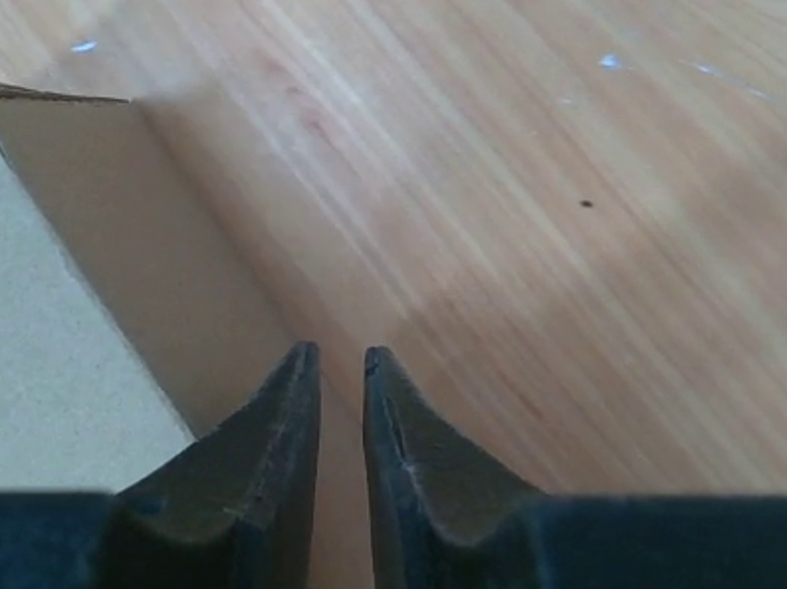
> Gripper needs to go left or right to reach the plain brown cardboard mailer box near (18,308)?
left
